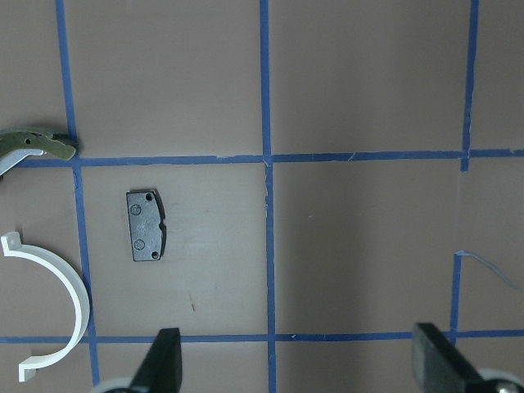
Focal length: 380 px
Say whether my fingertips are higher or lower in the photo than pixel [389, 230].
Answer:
Lower.
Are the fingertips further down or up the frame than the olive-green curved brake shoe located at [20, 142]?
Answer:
Down.
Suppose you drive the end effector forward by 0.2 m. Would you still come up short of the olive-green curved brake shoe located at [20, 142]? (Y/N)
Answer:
Y.
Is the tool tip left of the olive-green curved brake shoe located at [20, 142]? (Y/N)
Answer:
N.
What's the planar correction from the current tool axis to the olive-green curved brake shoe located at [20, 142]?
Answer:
Left 0.304 m / up 0.090 m.
